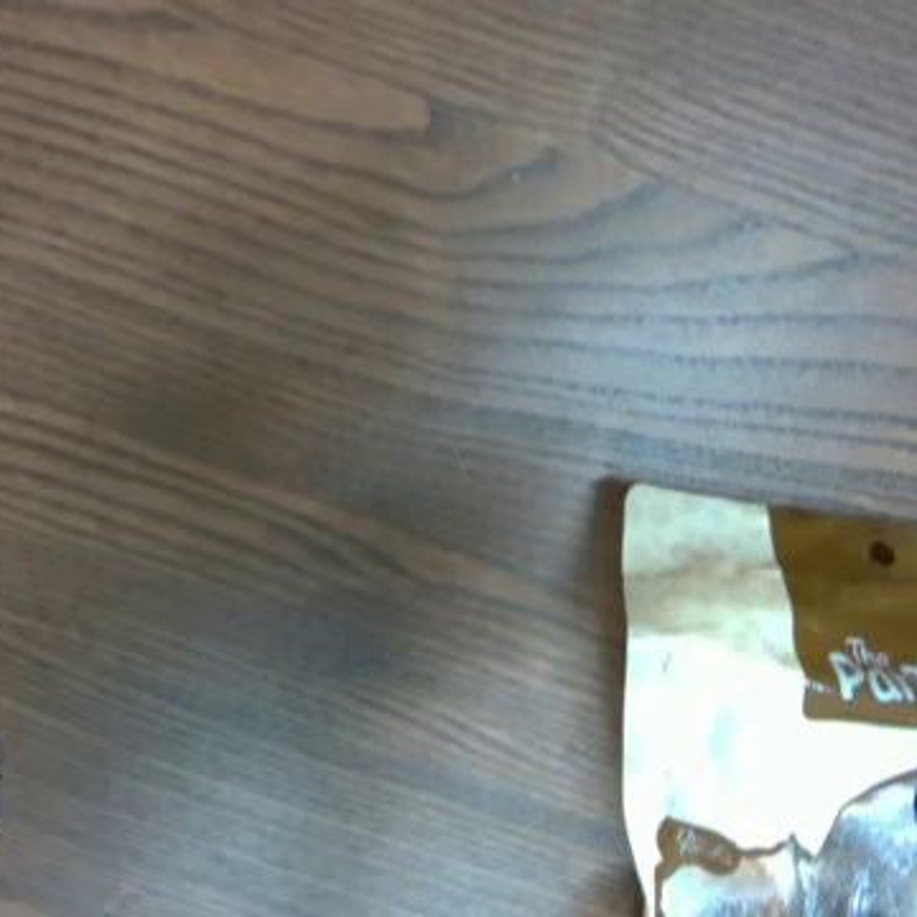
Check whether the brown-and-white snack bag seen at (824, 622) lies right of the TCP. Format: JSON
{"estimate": true}

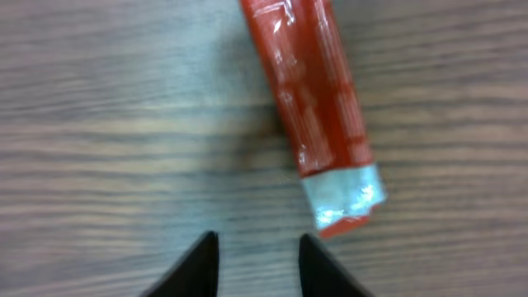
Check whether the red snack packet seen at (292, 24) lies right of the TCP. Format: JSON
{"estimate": true}

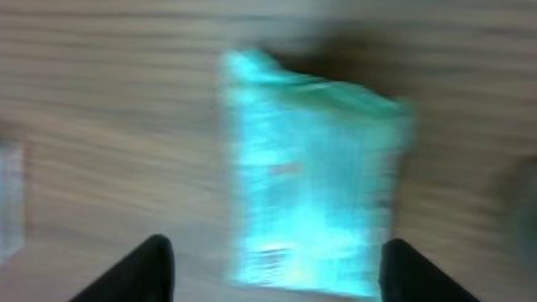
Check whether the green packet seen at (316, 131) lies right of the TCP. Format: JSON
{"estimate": true}

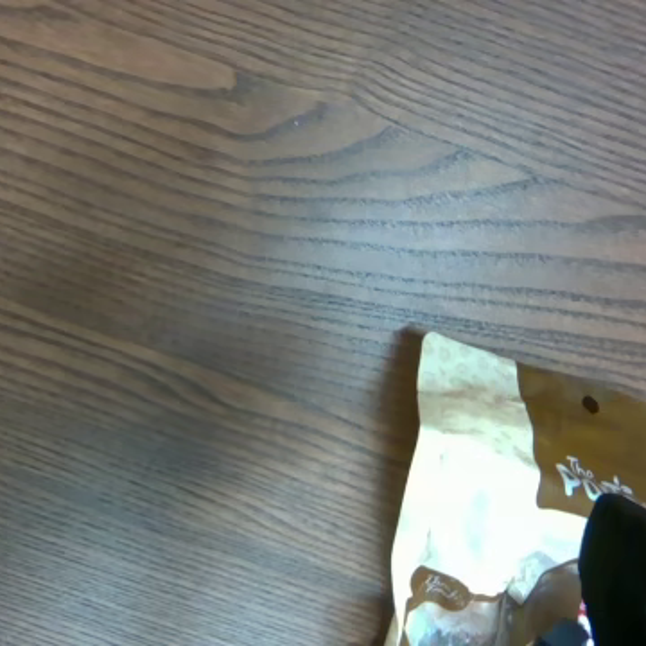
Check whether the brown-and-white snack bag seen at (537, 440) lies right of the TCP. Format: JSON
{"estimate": true}

